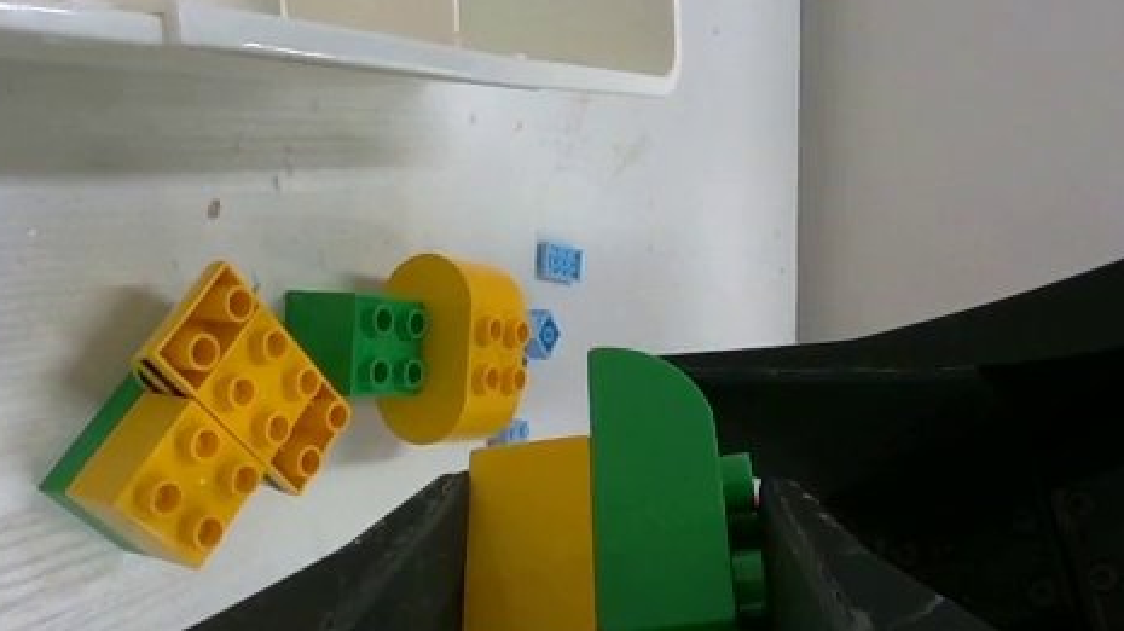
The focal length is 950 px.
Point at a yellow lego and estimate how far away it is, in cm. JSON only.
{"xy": [479, 332], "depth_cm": 30.5}
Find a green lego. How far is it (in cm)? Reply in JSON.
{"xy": [361, 342], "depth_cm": 28.4}
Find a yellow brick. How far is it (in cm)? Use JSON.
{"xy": [221, 349], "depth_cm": 23.7}
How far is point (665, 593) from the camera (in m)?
0.13
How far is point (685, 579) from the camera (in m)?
0.13
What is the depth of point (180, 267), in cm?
25.7
